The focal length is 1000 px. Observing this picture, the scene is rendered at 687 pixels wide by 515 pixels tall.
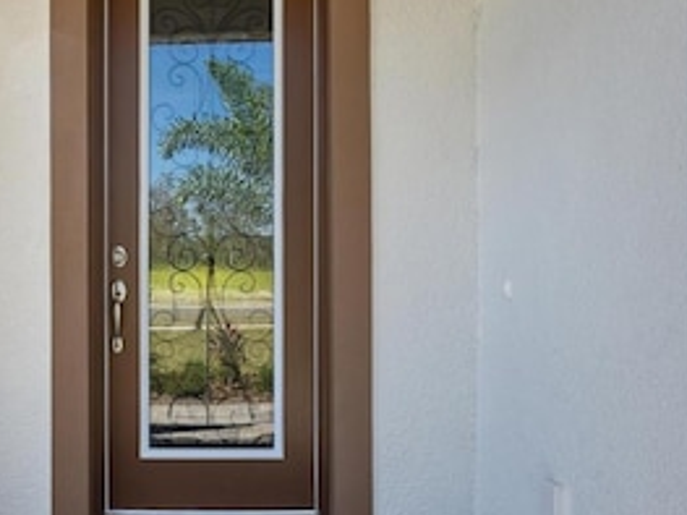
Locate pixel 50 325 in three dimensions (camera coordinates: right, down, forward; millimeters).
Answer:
(-1077, 250, 3553)

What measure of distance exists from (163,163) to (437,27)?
115 centimetres

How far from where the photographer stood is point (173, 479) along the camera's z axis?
384 centimetres

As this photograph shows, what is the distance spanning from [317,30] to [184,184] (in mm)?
788

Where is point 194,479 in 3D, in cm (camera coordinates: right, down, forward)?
(-59, 87, 385)

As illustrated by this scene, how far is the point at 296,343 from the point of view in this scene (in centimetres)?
392

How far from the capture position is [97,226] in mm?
3739

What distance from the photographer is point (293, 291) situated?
3917 millimetres

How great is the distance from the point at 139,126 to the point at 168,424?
117cm

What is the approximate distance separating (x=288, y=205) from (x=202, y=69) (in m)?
0.63

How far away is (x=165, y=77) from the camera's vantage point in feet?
12.6

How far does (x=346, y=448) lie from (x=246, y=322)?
24.7 inches

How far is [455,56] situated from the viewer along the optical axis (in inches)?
148

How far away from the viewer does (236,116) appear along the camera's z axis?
3.89 meters

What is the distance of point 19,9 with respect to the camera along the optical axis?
3540 millimetres

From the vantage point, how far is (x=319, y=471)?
12.7ft

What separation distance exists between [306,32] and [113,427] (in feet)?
5.62

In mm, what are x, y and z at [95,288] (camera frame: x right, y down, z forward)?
(-950, 119, 3713)
